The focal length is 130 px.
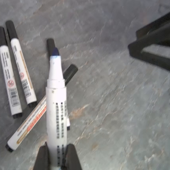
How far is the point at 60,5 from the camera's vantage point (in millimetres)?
248

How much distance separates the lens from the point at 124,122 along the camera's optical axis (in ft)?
0.77

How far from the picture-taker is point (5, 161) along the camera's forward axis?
157 millimetres

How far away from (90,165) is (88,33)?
204 mm

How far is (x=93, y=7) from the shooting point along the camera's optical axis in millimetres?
276

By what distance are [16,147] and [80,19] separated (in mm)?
230

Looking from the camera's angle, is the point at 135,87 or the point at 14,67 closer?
the point at 14,67

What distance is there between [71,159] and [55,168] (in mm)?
15

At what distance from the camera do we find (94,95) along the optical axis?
226mm

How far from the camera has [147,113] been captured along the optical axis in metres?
0.26

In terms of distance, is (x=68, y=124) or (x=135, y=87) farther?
(x=135, y=87)

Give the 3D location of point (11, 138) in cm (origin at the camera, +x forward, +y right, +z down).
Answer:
(15.6, -9.4, 6.4)

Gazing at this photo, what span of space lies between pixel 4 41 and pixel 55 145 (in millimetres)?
172

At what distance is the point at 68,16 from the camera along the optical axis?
0.25m

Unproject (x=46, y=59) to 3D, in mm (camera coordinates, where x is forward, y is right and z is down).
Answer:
(211, -64, -40)

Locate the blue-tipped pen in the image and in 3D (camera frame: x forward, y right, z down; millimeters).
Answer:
(55, 105), at (84, -19, 12)

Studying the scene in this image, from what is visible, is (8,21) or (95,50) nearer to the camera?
(8,21)

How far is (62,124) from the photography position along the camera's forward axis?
8.6 cm
